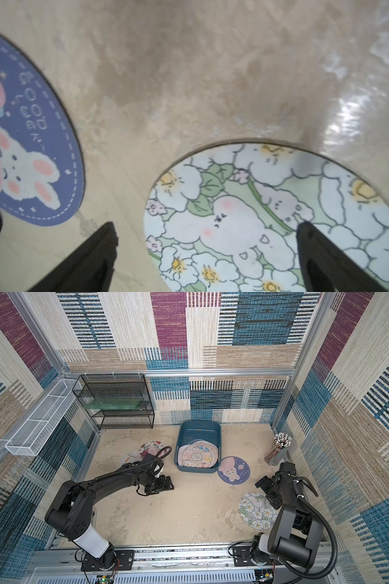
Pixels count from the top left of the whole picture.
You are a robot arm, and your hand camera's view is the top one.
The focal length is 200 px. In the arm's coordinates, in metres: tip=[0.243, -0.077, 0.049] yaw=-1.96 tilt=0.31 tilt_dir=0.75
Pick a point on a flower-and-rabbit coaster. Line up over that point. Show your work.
Flower-and-rabbit coaster: at (278, 223)
Spot straight below the gripper: (225, 184)
Gap right in the image ≈ 0.038 m
Gap up in the image ≈ -0.023 m
Image right, in the arm's axes = (cos(yaw), sin(yaw)) = (cos(-1.96), sin(-1.96)) = (-0.379, -0.925)
Image up, in the arm's axes = (-sin(yaw), cos(yaw)) = (0.925, -0.379)
Move = gap right · image right + gap up · image up = 0.038 · (-0.379, -0.925) + (-0.023) · (0.925, -0.379) = (-0.036, -0.026) m
New position = tip + move = (0.243, -0.077) + (-0.036, -0.026) = (0.207, -0.103) m
Distance to move = √((-0.036)² + (-0.026)²) = 0.044 m
Lined up already (within 0.02 m)? 0.044 ≥ 0.02, so no
